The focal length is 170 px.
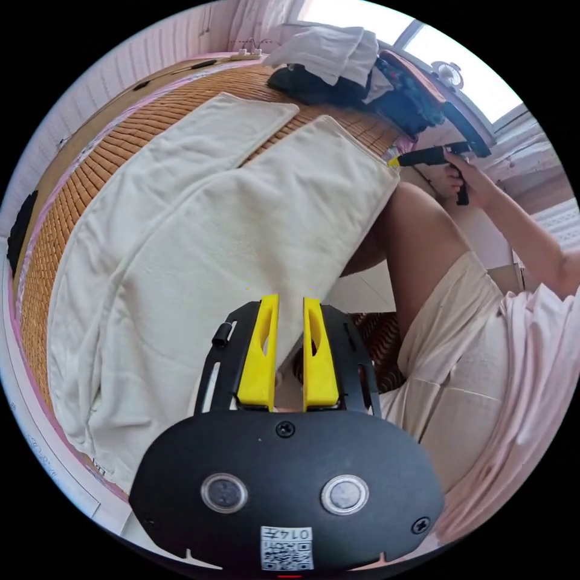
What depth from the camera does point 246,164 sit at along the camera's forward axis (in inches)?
8.80

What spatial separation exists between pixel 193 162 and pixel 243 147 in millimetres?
91

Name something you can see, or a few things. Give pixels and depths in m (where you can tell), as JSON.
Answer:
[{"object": "white long pants", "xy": [199, 241], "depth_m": 0.188}, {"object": "bamboo mat", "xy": [103, 169]}]

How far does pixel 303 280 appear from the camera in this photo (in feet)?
0.694

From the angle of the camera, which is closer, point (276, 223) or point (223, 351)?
point (223, 351)

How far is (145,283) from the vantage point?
165 millimetres

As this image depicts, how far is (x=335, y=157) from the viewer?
241 mm

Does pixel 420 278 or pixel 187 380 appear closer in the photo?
pixel 187 380

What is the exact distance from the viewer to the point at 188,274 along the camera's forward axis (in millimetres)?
181

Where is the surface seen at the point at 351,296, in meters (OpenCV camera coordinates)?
(0.306, 0.002, 0.864)

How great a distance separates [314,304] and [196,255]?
0.163 m

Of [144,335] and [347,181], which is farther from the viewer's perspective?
[347,181]

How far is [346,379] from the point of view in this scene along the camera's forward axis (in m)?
0.067

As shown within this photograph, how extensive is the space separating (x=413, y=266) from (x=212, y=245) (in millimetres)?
321

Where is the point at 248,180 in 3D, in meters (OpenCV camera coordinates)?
(-0.067, -0.168, 0.209)

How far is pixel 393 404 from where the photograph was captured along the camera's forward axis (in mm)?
199

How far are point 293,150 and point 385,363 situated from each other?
441 mm

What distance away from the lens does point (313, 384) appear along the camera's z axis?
0.066m
